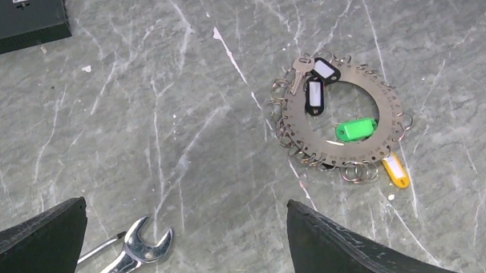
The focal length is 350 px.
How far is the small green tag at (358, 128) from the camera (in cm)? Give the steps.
Real size ≈ 5.1 cm
Edges: (336, 134), (376, 124)
Size in the image = sqrt((376 - 336)^2 + (134 - 124)^2) = 41 px
Distance = focal length * real size / size in the image = 350 * 5.1 / 41 = 43.5 cm
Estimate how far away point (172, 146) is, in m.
0.407
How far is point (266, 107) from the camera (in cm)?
42.4
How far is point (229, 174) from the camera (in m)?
0.393
